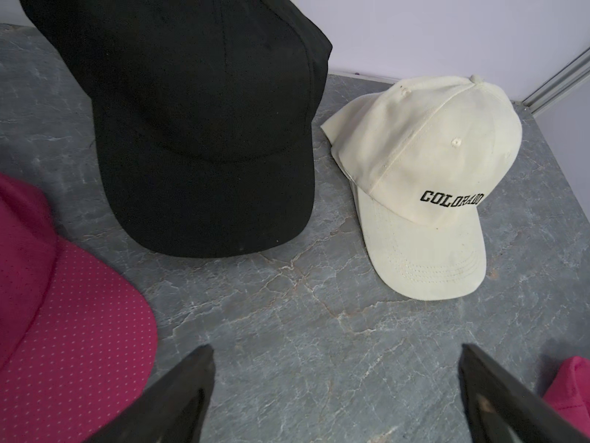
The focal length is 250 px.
On the screen, to get to the brim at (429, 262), which vertical direction does the black cap at (201, 77) need to take?
down

Down or up in the picture: which way must the brim go to end up at the hot pink fabric cap at (66, 339)?
down

In this wrist photo, which way must the black cap at (201, 77) be shifted sideways to sit at the horizontal centre?
right

